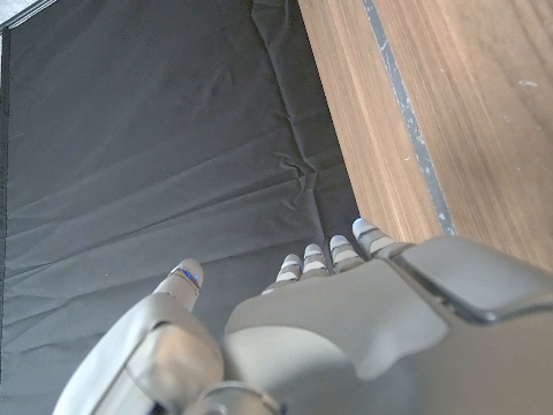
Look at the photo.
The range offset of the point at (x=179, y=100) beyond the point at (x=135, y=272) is 7.7 centimeters.
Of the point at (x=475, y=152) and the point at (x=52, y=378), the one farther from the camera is the point at (x=52, y=378).
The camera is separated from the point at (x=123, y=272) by 51.2 centimeters.
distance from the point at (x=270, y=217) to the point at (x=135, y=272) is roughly 30.5 centimeters
